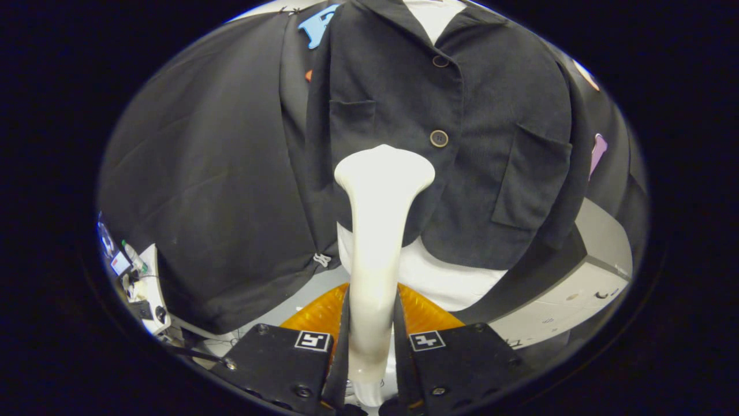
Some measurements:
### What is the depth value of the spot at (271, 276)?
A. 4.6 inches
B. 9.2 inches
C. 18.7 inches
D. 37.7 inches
C.

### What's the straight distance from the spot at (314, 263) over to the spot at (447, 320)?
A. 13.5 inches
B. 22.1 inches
B.

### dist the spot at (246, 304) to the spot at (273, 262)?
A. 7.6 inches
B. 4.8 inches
A.

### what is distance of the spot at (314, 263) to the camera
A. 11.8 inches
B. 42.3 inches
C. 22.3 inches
C.

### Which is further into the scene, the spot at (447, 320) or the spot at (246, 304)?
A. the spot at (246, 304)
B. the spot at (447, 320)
A.

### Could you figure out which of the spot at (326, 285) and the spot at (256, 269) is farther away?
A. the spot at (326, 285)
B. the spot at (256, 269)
A.

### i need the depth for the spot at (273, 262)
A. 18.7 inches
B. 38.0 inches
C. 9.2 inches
A.

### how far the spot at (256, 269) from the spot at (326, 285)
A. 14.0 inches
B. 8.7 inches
B.

